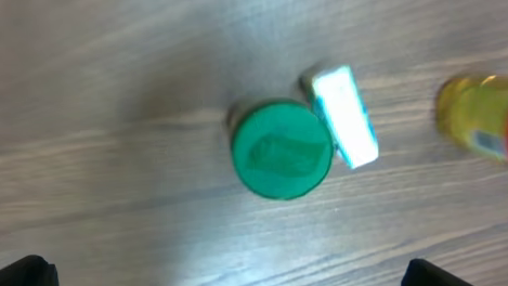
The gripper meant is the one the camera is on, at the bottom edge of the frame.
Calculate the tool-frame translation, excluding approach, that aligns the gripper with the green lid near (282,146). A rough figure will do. Right: 40 mm; down: 22 mm.
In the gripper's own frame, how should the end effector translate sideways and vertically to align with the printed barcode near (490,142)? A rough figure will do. Right: 190 mm; down: 29 mm.
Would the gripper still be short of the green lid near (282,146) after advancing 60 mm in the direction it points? Yes.
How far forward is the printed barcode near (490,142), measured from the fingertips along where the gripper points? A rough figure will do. ~152 mm.
